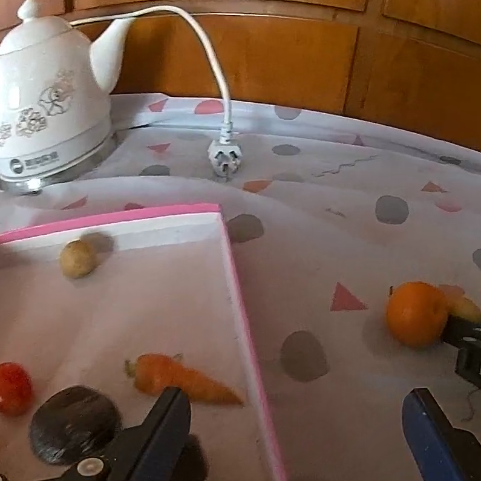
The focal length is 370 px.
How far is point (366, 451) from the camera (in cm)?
17.3
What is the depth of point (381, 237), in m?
0.295
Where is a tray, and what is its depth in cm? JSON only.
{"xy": [162, 289], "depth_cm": 22.7}
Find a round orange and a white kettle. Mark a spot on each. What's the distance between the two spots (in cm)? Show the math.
Round orange: at (417, 311), depth: about 21.2 cm
White kettle: at (41, 126), depth: about 26.0 cm
Difference in the image plane: about 35.0 cm
Depth difference = 26.0 - 21.2 = 4.8 cm
Total distance = sqrt(difference in the image plane^2 + depth difference^2) = sqrt(35.0^2 + 4.8^2) = 35.3 cm
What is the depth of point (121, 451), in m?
0.077
